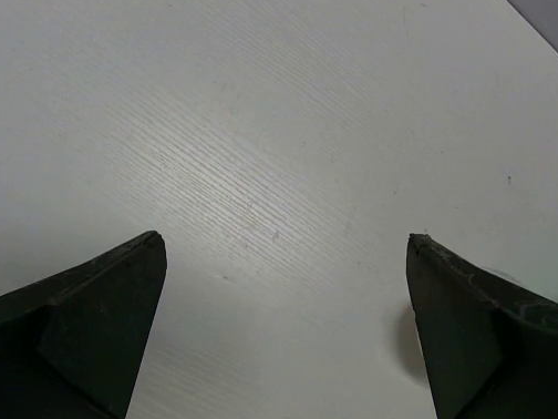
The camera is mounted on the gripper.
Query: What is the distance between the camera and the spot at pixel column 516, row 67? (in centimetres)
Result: 44.7 centimetres
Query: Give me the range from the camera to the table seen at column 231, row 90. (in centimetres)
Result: 34.6 centimetres
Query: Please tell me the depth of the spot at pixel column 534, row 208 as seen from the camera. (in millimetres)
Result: 445 millimetres
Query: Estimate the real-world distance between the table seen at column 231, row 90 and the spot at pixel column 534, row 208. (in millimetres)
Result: 337 millimetres
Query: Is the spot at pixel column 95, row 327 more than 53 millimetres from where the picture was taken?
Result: Yes
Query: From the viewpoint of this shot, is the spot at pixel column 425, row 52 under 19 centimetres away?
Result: No
